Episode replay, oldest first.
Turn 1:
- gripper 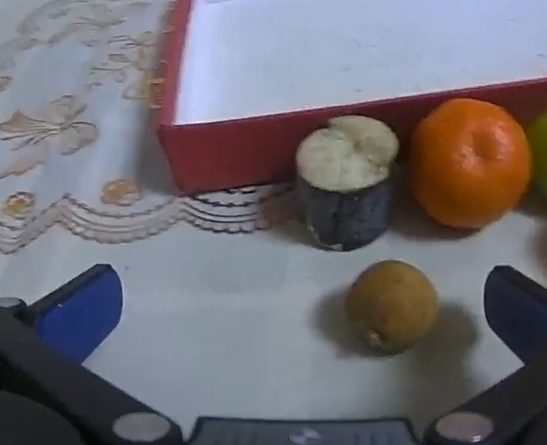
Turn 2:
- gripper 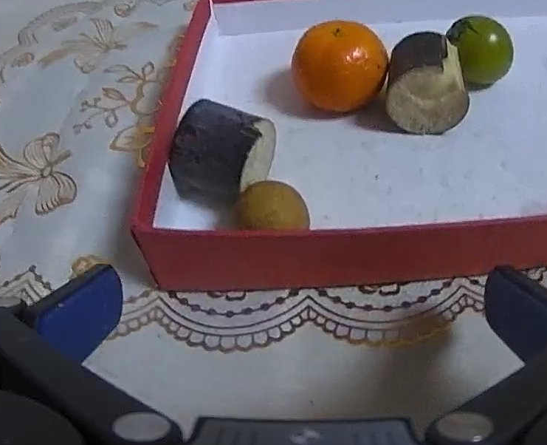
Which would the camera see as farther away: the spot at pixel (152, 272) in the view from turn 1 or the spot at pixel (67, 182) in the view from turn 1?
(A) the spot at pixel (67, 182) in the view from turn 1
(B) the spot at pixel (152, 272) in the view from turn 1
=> A
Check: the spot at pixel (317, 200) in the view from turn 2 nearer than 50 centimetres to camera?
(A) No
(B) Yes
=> B
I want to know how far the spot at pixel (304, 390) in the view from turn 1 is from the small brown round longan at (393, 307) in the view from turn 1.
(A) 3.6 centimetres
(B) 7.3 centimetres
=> A
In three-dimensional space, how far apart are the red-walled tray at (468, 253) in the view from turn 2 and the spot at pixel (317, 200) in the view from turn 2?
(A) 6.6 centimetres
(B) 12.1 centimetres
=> A
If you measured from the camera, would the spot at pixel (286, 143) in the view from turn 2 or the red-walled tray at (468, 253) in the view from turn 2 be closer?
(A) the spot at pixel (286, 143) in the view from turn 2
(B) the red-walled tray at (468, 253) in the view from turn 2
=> B
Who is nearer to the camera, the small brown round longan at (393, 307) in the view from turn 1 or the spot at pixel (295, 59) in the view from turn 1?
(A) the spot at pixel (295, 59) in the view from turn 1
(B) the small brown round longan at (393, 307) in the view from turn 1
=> B
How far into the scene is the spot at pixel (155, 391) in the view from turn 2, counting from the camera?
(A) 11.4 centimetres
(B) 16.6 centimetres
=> B
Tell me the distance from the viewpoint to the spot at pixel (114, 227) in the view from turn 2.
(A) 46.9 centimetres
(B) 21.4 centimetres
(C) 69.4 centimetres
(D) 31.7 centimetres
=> B
